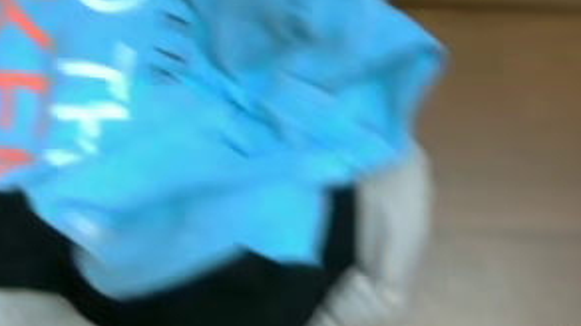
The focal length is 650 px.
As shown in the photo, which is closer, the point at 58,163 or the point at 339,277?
the point at 58,163

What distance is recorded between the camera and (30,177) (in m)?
0.286

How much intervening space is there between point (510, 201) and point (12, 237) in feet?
1.041

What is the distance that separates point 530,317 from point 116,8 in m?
0.320

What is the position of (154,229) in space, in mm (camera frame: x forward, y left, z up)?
(291, 62, -30)

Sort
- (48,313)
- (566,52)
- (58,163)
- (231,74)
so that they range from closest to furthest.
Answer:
1. (58,163)
2. (231,74)
3. (48,313)
4. (566,52)

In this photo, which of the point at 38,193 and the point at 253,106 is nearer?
the point at 38,193

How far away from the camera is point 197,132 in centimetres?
29.8

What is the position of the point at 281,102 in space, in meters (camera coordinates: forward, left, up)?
(0.308, 0.005, 0.029)

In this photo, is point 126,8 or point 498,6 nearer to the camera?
point 126,8

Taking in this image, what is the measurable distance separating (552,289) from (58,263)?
309 millimetres

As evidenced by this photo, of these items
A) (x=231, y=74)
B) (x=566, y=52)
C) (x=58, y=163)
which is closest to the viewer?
(x=58, y=163)

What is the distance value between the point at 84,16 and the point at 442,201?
0.269m

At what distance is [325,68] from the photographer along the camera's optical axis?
1.008 ft

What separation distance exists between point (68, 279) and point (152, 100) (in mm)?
109

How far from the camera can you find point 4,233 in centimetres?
32.2

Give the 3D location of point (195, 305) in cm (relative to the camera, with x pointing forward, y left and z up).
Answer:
(32.8, 4.8, -7.1)

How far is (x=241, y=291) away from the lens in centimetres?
32.7

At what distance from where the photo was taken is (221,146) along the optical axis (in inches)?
11.92

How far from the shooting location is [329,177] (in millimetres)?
320

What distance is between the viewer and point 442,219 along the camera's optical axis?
44.6 centimetres

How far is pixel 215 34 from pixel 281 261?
0.115 m

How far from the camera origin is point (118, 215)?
28.8 cm
